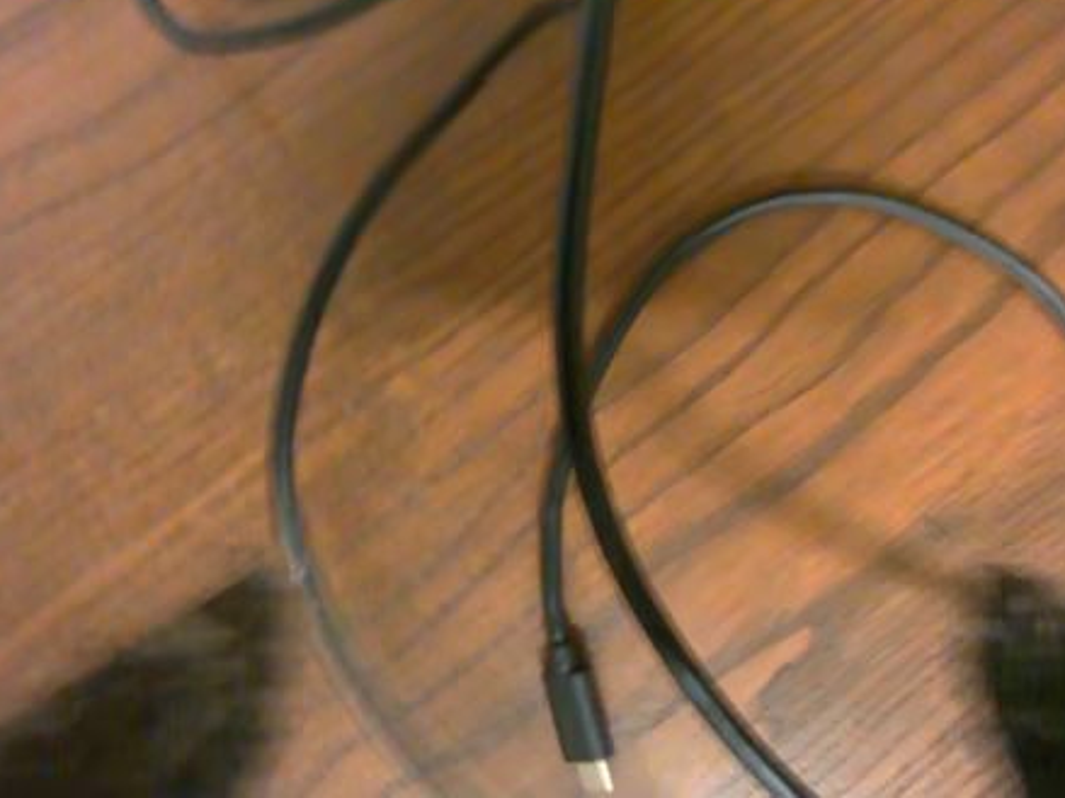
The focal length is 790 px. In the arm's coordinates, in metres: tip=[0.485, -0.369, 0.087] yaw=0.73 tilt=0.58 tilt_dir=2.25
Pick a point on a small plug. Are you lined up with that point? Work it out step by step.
Small plug: at (568, 668)
Going straight down, the gripper lands at: (595, 564)
Offset right in the picture: about -0.006 m
Offset up in the picture: about -0.023 m
Picture right, in the arm's axes = (cos(yaw), sin(yaw)) = (cos(0.73), sin(0.73)) = (0.745, 0.667)
Picture up, in the arm's axes = (-sin(yaw), cos(yaw)) = (-0.667, 0.745)
Move = offset right * picture right + offset up * picture up = -0.006 * (0.745, 0.667) + (-0.023) * (-0.667, 0.745) = (0.011, -0.021) m
Target = tip + move = (0.485, -0.369) + (0.011, -0.021) = (0.496, -0.390) m
Length of the move = sqrt(0.011^2 + (-0.021)^2) = 0.024 m
Lined up (within 0.02 m)? 0.024 >= 0.02, so no
